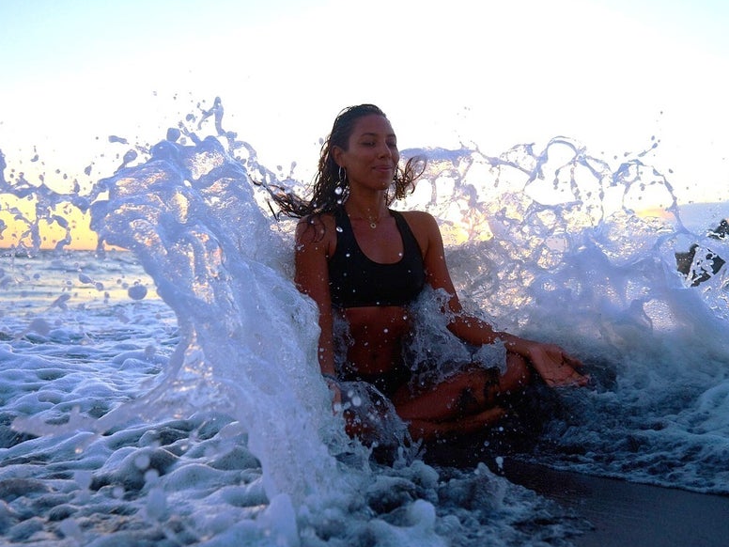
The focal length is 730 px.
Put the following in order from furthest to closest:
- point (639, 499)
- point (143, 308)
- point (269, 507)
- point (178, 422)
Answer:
point (143, 308)
point (178, 422)
point (639, 499)
point (269, 507)

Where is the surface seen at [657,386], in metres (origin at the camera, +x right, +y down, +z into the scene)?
(1.68, 0.65, 4.17)

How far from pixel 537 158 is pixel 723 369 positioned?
1947 millimetres

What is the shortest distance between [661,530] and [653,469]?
681 mm

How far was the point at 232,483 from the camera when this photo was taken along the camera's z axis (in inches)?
104

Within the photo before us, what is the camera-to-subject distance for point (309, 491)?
7.90ft

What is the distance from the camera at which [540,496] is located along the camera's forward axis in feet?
8.72

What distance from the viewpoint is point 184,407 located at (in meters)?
2.56

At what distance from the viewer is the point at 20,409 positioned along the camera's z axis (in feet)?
13.0

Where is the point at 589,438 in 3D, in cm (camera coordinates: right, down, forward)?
(106, 78, 342)

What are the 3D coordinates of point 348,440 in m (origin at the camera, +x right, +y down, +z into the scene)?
(-0.07, 0.71, 3.08)

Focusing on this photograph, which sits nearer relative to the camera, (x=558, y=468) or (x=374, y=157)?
(x=558, y=468)

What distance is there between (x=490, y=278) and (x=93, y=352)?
318cm

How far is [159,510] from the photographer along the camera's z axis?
238cm

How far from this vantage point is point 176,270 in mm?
2877

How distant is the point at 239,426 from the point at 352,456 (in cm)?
62

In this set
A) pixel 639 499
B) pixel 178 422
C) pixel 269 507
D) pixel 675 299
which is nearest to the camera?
pixel 269 507

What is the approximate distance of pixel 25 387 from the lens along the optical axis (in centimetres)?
442

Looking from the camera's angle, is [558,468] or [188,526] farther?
[558,468]

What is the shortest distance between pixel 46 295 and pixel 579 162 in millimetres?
8198

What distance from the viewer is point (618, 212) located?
17.3 ft

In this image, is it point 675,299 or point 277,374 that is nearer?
point 277,374

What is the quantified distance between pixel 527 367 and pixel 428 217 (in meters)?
1.02
